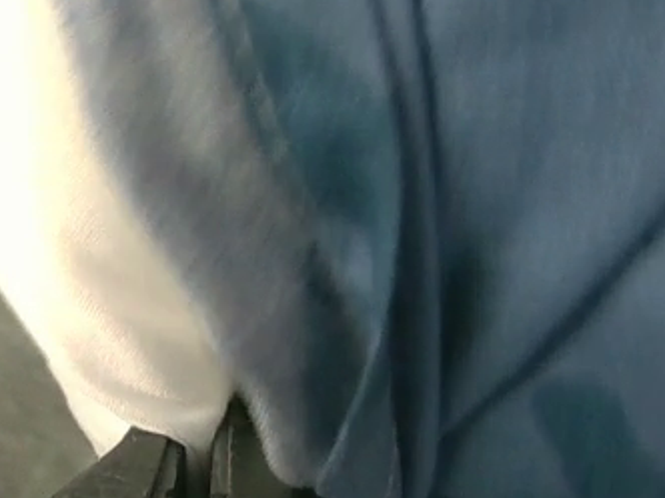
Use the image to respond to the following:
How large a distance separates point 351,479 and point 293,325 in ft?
0.07

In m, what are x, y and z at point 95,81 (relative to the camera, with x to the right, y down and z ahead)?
(-0.035, -0.025, 0.114)

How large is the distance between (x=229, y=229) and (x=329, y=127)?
2.0cm

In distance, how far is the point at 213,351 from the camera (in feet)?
0.36

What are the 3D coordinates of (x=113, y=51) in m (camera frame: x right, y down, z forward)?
(-0.032, -0.029, 0.114)

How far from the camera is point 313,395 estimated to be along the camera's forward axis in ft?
0.35

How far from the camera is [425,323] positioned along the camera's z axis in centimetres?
11.2

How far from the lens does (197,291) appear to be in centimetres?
11.0

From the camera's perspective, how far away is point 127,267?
0.12 meters

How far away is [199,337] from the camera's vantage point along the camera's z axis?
112 mm

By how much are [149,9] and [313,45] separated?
25mm

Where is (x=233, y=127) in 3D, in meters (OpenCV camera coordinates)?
(-0.015, -0.018, 0.114)

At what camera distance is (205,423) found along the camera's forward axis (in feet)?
0.36

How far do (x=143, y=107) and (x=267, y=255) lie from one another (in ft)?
0.09

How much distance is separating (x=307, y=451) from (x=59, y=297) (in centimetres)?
4.8

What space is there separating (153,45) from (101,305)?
1.54 inches

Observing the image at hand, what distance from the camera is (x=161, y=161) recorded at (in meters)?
0.11

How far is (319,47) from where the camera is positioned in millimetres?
110
